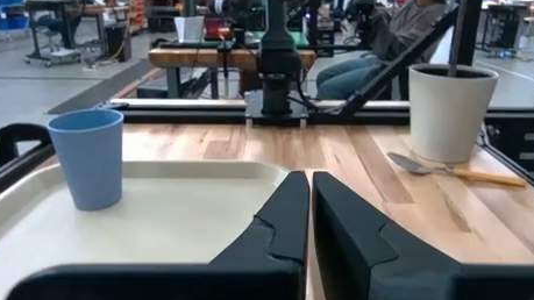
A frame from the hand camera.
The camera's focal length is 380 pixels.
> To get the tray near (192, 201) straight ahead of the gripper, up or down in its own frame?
Down.
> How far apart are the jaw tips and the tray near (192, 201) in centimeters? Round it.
40 centimetres.
